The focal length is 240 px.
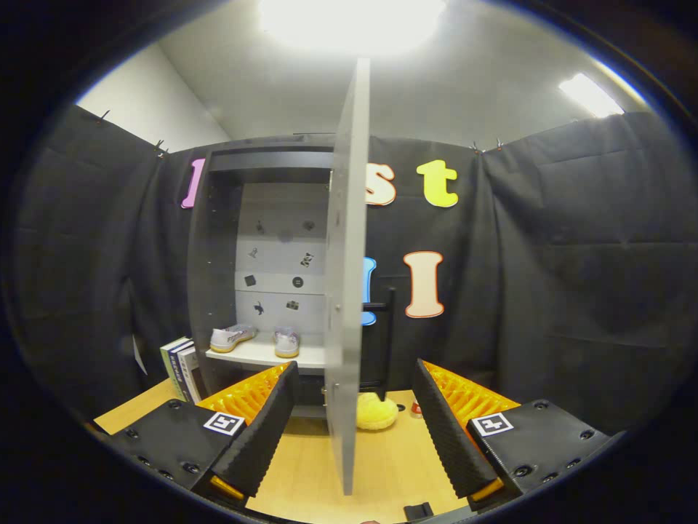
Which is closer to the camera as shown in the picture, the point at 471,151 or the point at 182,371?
the point at 182,371

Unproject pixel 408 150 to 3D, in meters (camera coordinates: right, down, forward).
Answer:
(0.233, -0.520, 0.845)

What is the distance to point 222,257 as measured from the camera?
2.174ft

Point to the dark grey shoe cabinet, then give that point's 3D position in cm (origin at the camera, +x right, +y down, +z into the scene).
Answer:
(211, 240), at (-38.2, -7.2, 58.6)

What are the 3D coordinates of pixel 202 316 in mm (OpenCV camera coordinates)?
(-383, 157, 520)

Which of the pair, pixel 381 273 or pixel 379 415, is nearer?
pixel 379 415

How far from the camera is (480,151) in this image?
2.717 feet

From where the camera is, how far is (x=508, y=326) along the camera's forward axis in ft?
2.271

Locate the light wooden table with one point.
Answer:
(306,465)

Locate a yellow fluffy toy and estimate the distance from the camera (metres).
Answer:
(376, 412), 0.576 metres

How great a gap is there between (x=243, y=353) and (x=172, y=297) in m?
0.543

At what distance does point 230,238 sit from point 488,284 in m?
0.928

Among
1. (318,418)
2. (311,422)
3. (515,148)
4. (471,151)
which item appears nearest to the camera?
(318,418)

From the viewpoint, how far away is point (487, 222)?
0.792 meters

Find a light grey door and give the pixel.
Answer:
(348, 291)

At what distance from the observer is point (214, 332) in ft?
1.739

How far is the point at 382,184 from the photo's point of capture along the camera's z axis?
32.61 inches

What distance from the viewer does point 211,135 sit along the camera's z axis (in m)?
1.886

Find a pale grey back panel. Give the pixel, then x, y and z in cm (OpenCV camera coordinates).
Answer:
[281,255], at (-23.2, -2.8, 79.1)

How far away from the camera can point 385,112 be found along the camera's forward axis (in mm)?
1680

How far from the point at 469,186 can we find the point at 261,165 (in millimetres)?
761

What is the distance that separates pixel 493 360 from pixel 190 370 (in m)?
1.100
